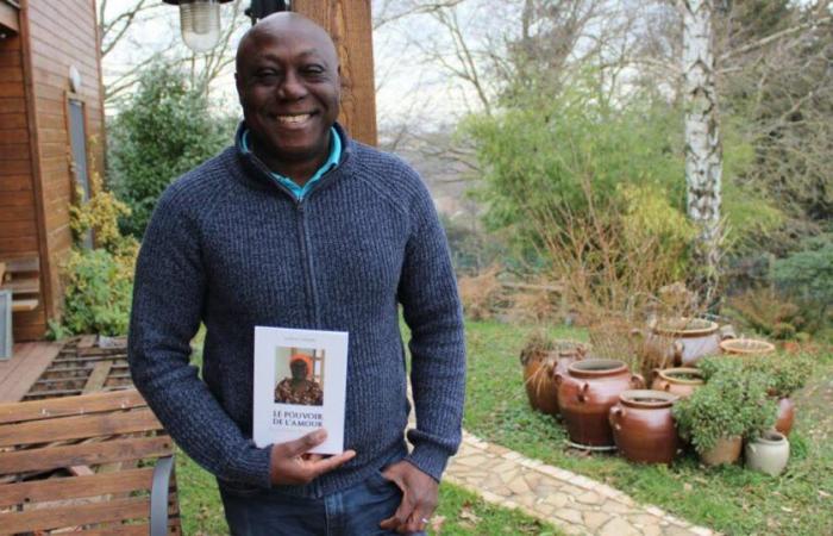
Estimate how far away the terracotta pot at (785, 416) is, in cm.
494.1
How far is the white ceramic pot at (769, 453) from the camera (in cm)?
462.5
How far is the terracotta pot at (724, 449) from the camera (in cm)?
468.4
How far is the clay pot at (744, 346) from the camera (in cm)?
562.5
